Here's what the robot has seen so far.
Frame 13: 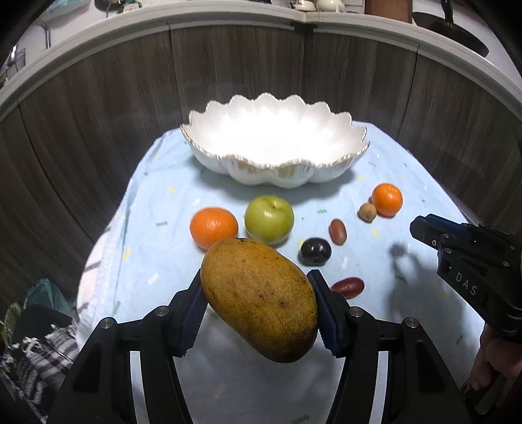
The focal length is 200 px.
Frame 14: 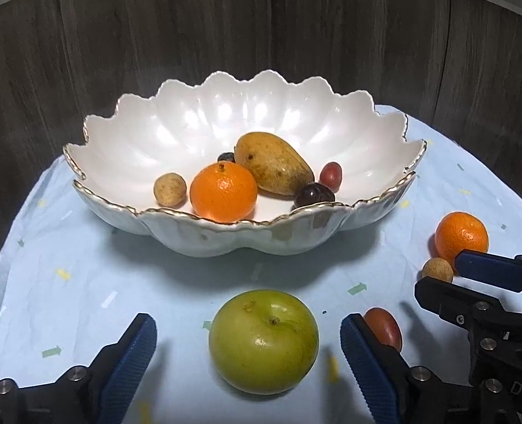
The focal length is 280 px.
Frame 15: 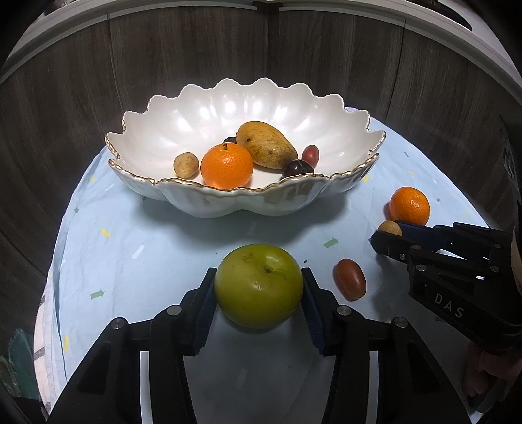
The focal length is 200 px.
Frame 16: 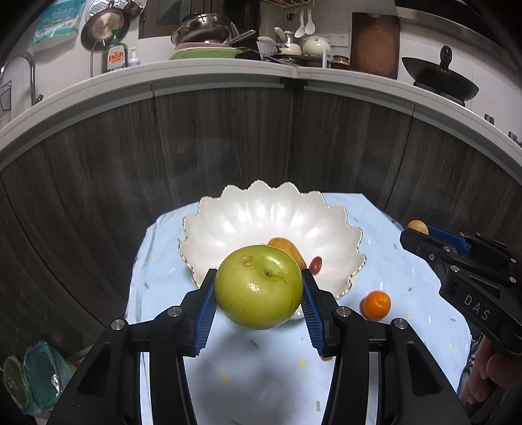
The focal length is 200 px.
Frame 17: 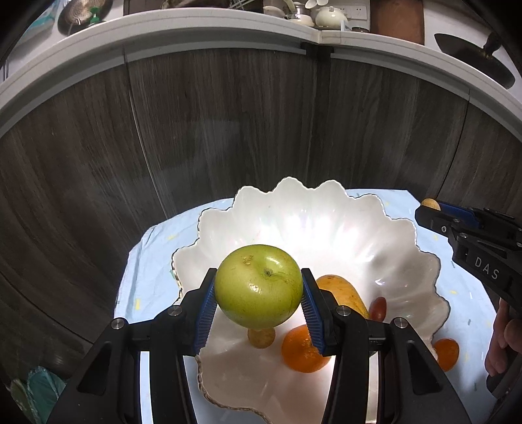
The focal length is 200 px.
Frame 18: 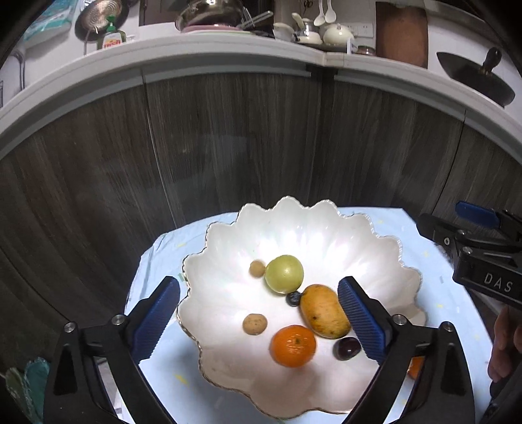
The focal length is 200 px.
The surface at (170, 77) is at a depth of 23.4 centimeters.
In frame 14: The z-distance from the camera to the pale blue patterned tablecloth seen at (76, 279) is 15.9 centimeters.
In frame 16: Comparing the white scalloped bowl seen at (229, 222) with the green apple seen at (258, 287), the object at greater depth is the white scalloped bowl.
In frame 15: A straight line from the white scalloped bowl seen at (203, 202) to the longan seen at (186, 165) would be 9.0 centimeters long.
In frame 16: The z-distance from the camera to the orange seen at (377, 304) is 22.9 centimeters.
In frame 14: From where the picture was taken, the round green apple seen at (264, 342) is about 9.6 centimeters away.
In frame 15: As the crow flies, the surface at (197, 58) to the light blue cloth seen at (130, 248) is 44.2 centimeters.
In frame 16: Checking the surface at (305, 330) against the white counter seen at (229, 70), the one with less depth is the surface at (305, 330).
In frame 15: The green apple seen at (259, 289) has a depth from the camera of 8.4 centimeters.
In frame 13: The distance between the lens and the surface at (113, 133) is 34.4 centimeters.
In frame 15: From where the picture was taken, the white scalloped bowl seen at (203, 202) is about 10.4 centimeters away.
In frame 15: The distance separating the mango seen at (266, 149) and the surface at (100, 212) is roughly 18.3 centimeters.
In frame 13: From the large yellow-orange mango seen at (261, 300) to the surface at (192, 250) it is 13.1 centimeters.
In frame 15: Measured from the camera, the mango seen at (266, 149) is 17.8 centimeters away.
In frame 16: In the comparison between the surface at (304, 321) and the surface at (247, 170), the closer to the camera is the surface at (304, 321).
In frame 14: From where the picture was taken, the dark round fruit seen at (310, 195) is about 18.7 centimeters away.
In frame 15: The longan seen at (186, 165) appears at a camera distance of 17.4 centimeters.
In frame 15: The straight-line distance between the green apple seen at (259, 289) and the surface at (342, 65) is 53.2 centimeters.
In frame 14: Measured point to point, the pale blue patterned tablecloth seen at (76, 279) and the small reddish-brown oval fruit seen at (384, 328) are 19.4 centimeters apart.
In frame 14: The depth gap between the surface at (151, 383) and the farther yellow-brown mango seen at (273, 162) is 9.2 centimeters.
